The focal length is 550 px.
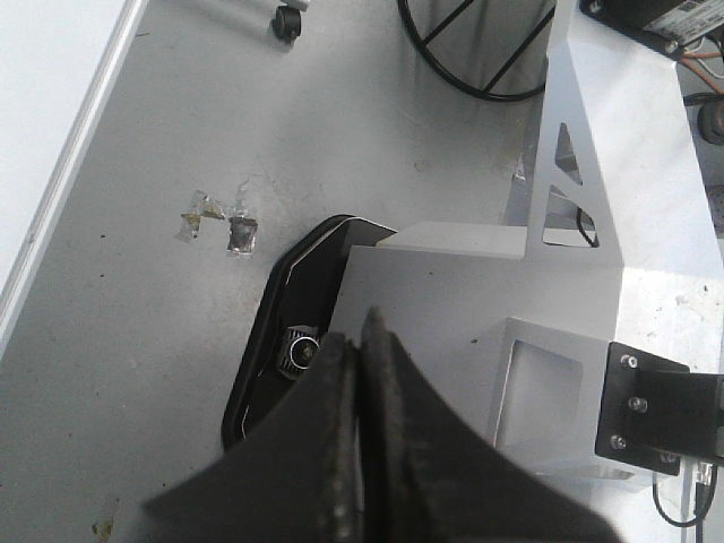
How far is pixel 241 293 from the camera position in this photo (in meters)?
1.013

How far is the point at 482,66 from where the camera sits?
129.0 centimetres

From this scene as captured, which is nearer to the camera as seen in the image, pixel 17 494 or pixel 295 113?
pixel 17 494

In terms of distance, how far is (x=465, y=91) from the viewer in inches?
49.46

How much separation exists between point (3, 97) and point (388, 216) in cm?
89.0

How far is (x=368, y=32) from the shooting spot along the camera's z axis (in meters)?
1.198

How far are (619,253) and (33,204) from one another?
17.61 inches

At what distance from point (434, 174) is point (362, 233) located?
291 millimetres

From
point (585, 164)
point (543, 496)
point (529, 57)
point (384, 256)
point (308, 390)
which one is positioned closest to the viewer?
point (543, 496)

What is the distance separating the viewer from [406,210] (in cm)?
116.6

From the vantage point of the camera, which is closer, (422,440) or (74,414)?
(422,440)

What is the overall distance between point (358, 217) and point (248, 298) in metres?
0.249

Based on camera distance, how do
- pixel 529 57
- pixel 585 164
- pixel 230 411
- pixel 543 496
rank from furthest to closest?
pixel 529 57
pixel 230 411
pixel 585 164
pixel 543 496

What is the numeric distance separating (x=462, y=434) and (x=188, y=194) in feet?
3.248

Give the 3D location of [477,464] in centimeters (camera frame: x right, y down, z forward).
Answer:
(1.4, 2.7, 6.8)

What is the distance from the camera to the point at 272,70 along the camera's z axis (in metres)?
1.100

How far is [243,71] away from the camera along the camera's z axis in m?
1.077

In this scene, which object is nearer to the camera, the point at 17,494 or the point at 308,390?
the point at 308,390

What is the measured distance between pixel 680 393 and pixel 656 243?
0.205m

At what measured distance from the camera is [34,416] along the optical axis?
0.873 metres

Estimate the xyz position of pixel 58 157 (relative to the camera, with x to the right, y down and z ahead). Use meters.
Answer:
(-0.183, -0.053, 0.335)

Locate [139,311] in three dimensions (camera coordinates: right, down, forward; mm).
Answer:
(-379, 111, 946)

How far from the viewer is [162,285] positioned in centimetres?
96.5
